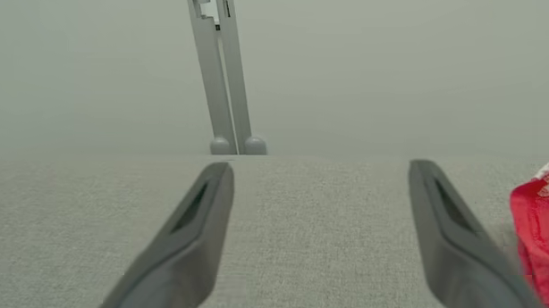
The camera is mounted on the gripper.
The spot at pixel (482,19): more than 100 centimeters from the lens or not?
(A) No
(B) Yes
A
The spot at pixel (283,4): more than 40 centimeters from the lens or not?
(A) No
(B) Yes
B
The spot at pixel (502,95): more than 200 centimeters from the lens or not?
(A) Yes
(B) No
B
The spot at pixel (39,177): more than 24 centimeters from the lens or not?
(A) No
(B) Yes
B
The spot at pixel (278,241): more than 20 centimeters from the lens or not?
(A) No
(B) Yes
B
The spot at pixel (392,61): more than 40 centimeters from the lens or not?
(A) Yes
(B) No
A
